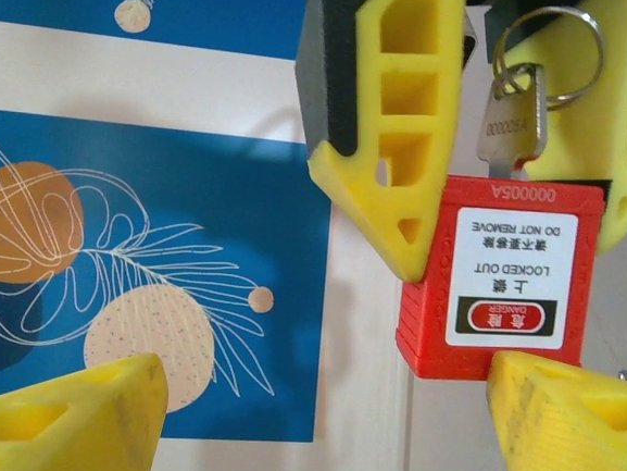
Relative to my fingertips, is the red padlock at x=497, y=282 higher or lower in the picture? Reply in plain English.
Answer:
In the picture, the red padlock at x=497, y=282 appears higher than the fingertips.
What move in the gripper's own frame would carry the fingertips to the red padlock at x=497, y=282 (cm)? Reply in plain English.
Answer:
Your fingertips get to the red padlock at x=497, y=282 if you move the hand 3.7 centimeters right, 1.9 centimeters up and 0.8 centimeters forward.
